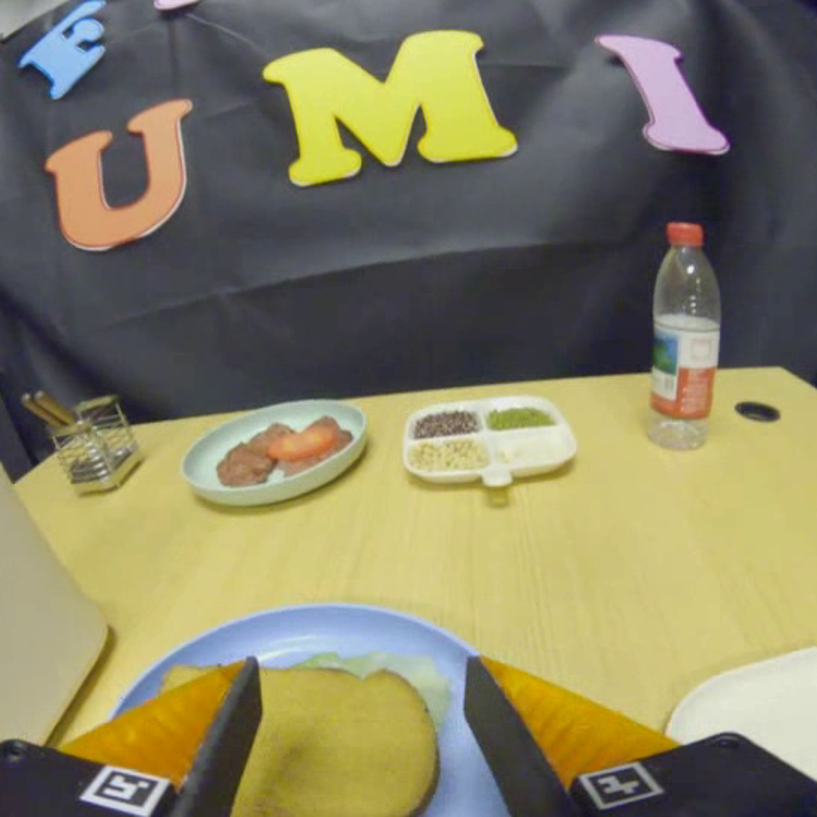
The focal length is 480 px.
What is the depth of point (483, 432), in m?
0.47
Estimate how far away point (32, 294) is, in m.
0.72
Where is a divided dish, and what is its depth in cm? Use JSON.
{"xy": [489, 438], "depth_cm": 45.7}
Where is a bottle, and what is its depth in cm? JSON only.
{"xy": [684, 344], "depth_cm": 34.7}
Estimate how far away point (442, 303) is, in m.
0.69
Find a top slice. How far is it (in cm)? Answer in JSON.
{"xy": [332, 747], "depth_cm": 16.6}
